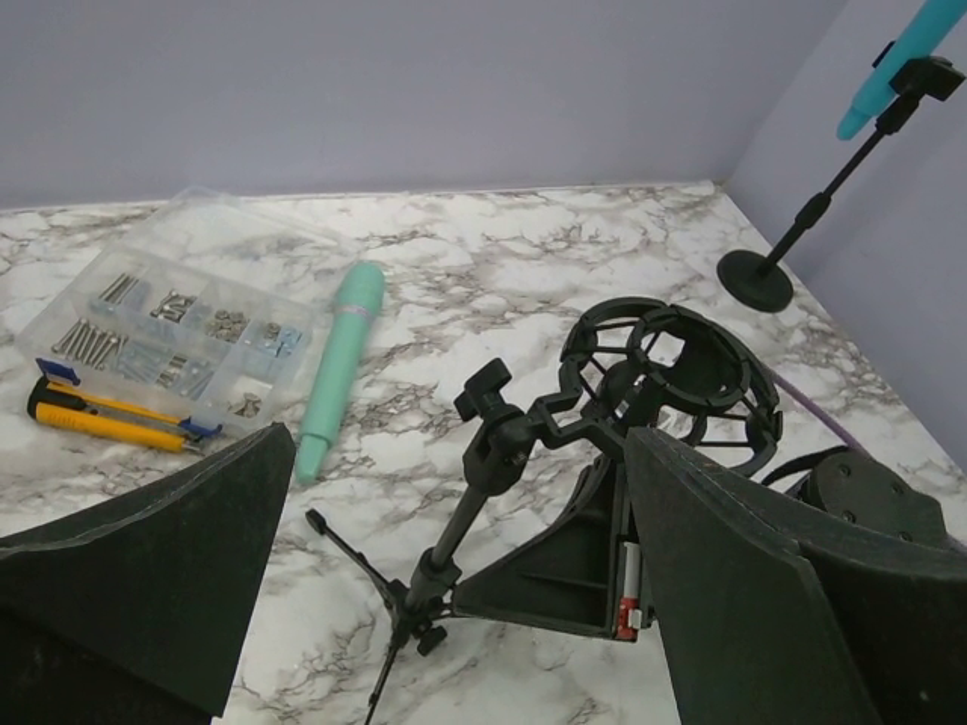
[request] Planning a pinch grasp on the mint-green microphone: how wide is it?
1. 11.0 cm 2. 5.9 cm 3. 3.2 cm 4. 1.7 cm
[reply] 3
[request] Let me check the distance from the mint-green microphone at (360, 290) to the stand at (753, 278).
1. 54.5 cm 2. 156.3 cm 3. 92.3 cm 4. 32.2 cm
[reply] 1
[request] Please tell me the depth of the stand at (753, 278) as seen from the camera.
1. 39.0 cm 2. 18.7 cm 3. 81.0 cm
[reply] 3
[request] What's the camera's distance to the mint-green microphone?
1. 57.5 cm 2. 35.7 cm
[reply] 1
